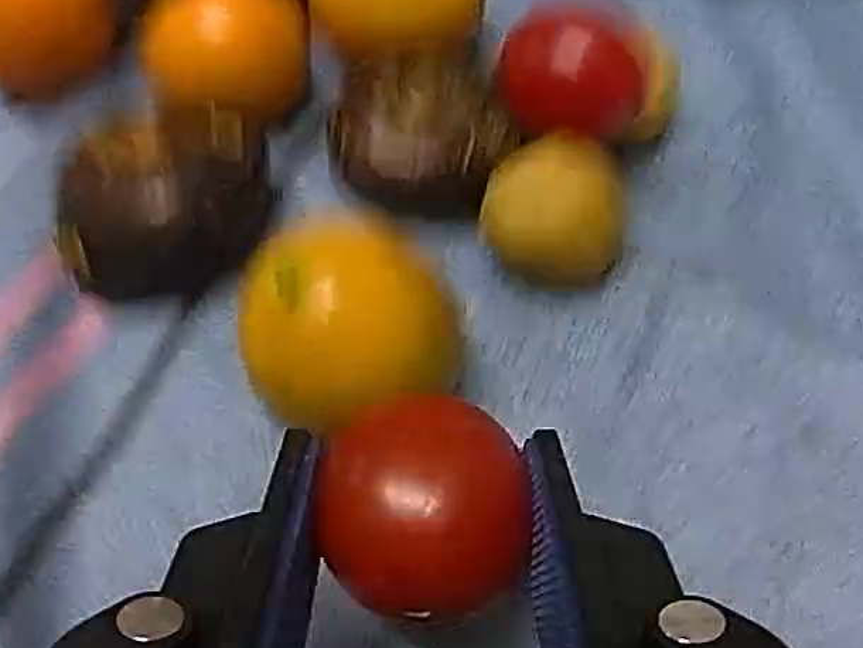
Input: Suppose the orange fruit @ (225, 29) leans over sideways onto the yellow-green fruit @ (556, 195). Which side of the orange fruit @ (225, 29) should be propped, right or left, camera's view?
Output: Right.
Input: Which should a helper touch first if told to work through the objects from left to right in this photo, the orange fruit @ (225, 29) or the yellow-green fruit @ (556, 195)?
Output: The orange fruit.
